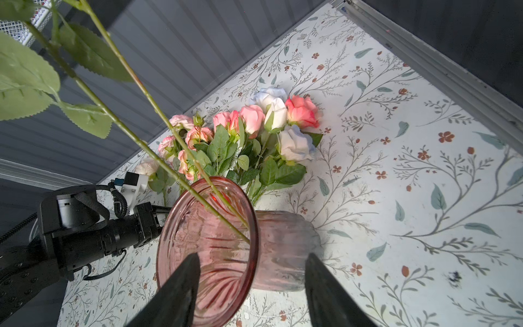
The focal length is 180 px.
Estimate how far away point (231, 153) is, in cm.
37.7
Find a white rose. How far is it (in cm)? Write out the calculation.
Position in the image: (297, 147)
Opposite edges: (293, 124), (299, 161)
Apparent size = sqrt((299 - 293)^2 + (161 - 124)^2) = 37 px
Actual size: about 6.1 cm
Depth = focal length * actual size / apparent size = 180 * 6.1 / 37 = 29.7 cm
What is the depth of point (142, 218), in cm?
35.9
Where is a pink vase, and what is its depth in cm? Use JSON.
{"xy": [188, 237], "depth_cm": 17.0}
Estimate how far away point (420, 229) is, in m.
0.235
